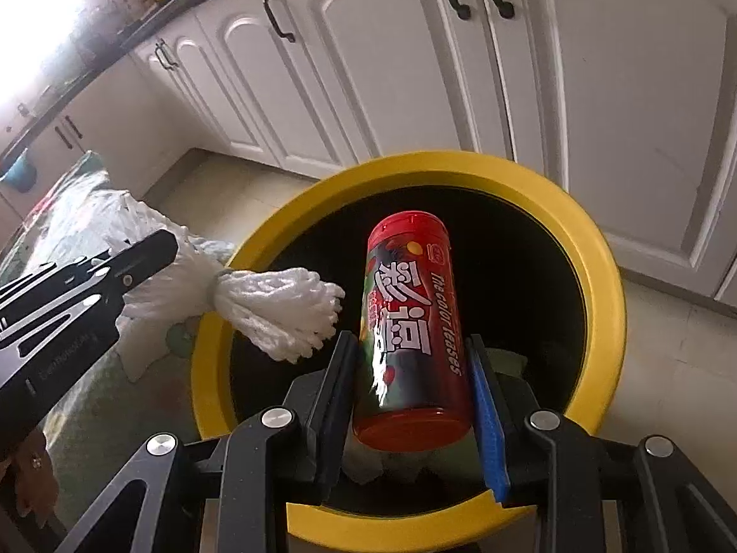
1. Quick one: depth of the yellow-rimmed black bin? I need it in inches. Reply in plain English.
It's about 10.9 inches away.
2. How much is the width of the red candy can? I need it in inches. Reply in plain English.
About 1.2 inches.
3. What distance separates the yellow-rimmed black bin at pixel (x=538, y=283) from the red candy can at pixel (x=411, y=398)? I need it in inches. Reply in plain English.
Around 8.1 inches.
